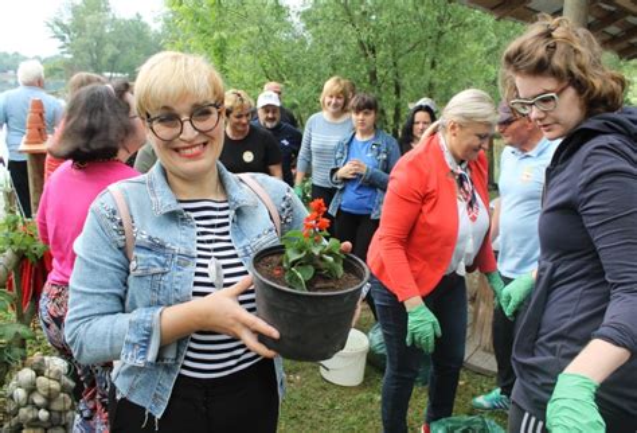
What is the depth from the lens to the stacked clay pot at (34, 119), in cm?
376.4
